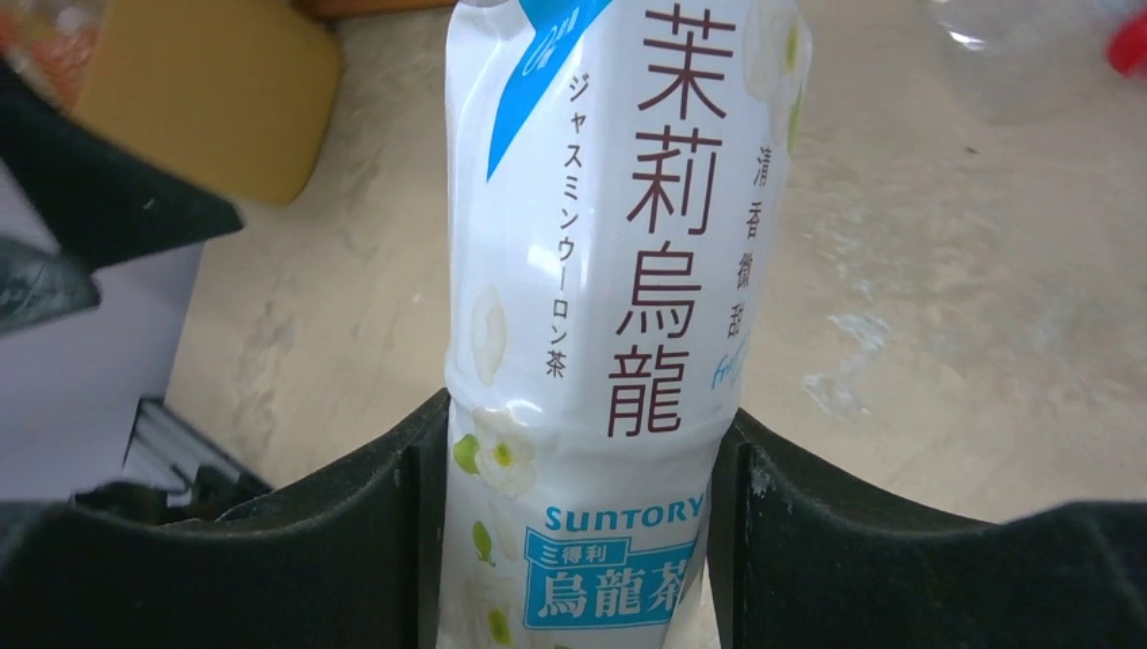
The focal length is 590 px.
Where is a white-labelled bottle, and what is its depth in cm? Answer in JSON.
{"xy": [597, 299], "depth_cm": 8.0}
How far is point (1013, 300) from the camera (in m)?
0.278
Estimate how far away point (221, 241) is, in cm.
70.6
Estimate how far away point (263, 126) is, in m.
0.555
